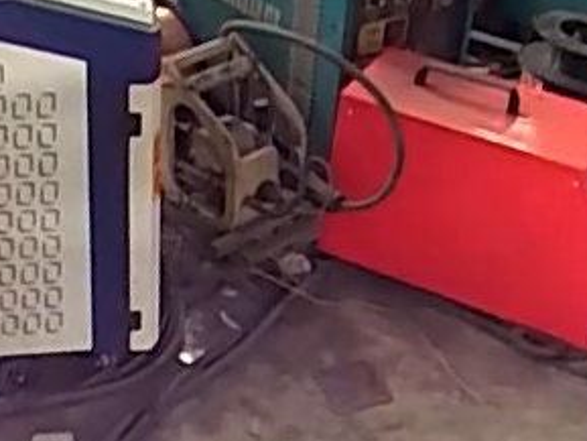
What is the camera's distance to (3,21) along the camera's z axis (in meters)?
1.597

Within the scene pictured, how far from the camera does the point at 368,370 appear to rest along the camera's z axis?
211.9 cm

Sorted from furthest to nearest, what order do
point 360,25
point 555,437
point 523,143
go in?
point 360,25, point 523,143, point 555,437

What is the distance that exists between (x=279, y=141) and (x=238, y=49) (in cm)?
19.3

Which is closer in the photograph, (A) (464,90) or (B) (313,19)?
(A) (464,90)

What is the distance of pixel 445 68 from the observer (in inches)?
87.43

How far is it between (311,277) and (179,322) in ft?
0.976

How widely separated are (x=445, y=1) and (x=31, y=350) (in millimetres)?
1157

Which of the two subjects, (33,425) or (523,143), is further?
(523,143)

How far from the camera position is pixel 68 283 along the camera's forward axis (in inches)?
72.55

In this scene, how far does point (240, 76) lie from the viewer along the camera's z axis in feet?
7.205

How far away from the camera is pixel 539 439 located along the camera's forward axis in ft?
6.350

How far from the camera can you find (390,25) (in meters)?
2.468

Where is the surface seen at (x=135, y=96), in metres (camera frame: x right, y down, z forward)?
(-0.235, -0.184, 1.696)

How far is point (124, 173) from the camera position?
5.901ft

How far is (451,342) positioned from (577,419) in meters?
0.295

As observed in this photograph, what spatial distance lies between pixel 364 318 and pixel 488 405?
0.295 meters

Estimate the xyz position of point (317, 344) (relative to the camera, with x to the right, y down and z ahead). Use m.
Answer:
(0.043, 0.227, 2.161)

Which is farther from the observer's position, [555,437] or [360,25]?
[360,25]

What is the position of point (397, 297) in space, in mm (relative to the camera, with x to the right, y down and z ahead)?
(193, 143, 2202)

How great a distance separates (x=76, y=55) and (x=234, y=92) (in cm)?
60.8

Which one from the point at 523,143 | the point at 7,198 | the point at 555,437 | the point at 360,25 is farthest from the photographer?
the point at 360,25

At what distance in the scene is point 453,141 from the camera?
2083 millimetres
